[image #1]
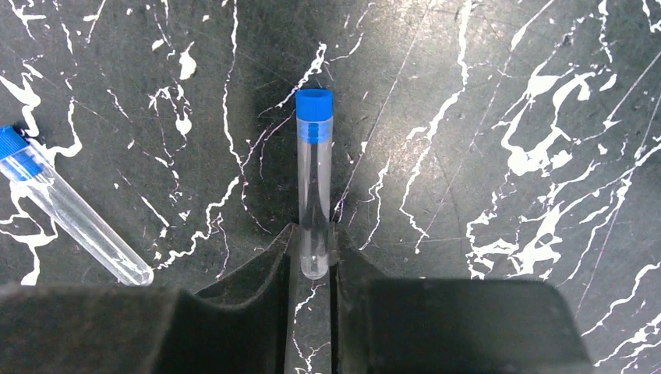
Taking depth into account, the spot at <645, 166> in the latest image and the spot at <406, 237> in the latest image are 100mm apart.
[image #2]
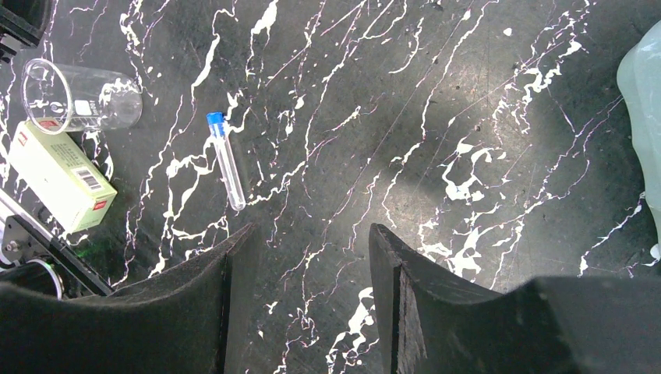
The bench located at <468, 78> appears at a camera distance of 217mm.
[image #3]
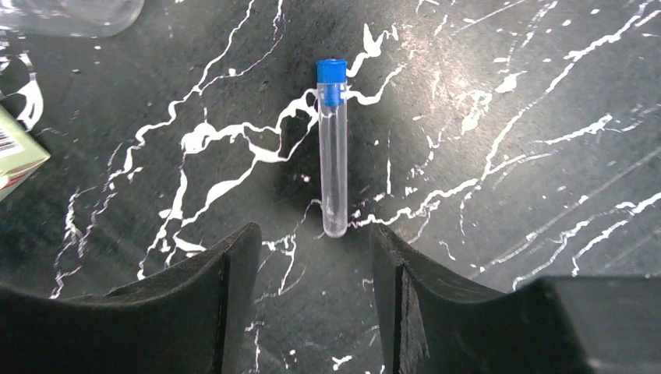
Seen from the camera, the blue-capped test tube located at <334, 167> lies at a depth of 169mm.
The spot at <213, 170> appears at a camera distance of 175mm.
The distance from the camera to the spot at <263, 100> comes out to 160mm.
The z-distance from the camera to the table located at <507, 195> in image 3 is 165mm.
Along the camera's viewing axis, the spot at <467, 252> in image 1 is 159mm out.
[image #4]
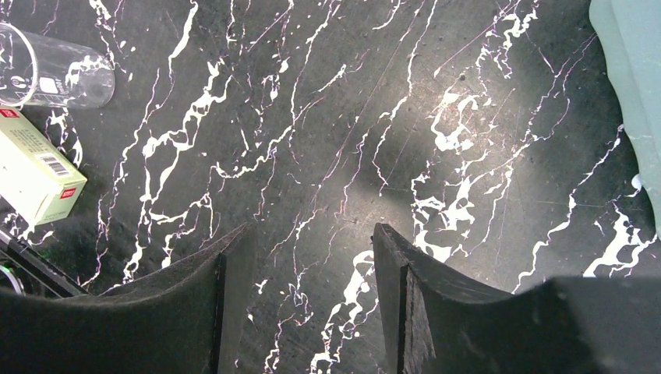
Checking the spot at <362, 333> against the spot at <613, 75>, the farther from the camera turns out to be the spot at <362, 333>.
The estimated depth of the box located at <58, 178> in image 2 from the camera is 333mm.
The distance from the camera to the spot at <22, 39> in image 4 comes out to 235mm.
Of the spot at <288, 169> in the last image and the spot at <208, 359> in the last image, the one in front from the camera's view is the spot at <208, 359> in the last image.
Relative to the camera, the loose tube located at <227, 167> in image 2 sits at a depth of 293mm.
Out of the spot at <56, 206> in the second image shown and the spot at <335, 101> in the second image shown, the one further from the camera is the spot at <56, 206> in the second image shown.
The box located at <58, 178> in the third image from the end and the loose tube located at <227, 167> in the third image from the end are 187mm apart.
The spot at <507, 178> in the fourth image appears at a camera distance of 230mm.
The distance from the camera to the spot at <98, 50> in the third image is 158mm.
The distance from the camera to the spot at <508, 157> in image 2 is 218mm.
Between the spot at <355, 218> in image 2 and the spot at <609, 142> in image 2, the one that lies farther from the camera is the spot at <355, 218> in image 2.
